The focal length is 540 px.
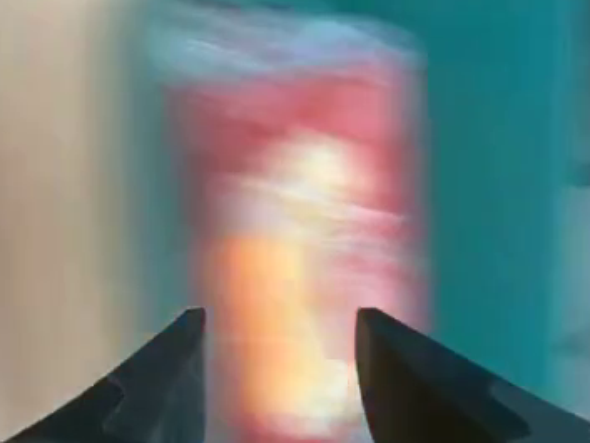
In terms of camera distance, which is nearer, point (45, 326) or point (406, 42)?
point (45, 326)

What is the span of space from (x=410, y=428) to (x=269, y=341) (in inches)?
5.37

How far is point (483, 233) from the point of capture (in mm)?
280

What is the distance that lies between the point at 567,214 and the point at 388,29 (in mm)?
128

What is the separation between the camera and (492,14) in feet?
0.87

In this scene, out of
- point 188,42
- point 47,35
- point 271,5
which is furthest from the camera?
point 271,5

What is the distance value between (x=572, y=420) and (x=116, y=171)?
0.668ft

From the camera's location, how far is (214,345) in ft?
0.71

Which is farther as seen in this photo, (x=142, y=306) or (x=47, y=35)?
(x=142, y=306)

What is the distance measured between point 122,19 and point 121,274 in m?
0.11

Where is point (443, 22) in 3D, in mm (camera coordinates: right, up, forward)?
(73, 99, 280)

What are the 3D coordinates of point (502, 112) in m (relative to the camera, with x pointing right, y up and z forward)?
(0.097, 0.051, 0.270)

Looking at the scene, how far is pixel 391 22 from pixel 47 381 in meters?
0.24

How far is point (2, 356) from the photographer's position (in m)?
0.20

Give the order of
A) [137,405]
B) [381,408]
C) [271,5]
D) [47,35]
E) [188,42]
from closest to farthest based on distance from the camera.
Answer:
[137,405] < [381,408] < [47,35] < [188,42] < [271,5]

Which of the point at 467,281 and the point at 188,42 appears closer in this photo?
the point at 188,42

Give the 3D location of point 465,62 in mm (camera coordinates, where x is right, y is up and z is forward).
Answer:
(83, 78, 278)

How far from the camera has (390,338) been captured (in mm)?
92

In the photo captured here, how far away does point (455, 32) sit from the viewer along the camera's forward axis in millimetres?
278

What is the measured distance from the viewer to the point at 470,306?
0.29 meters

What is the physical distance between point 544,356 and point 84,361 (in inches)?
8.39

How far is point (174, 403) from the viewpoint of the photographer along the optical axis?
6.8 centimetres

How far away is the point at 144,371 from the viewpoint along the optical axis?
0.07 meters
